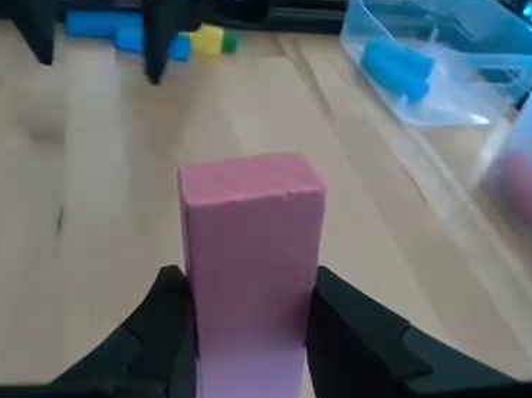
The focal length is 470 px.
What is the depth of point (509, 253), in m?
0.354
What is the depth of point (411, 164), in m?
0.414
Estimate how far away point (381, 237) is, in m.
0.347
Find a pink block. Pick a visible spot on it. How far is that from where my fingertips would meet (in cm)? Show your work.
Where the fingertips would meet: pixel (245, 294), depth ≈ 10.9 cm
Pink block: pixel (253, 197), depth ≈ 7.8 cm
Ahead = object depth - fingertip depth = 7.8 - 10.9 = -3.1 cm
Right of the fingertips ≈ -0.2 cm
Down from the fingertips ≈ -2.1 cm
Total distance = √(ahead² + right² + down²) = √((-3.1)² + (-0.2)² + (-2.1)²) = 3.7 cm
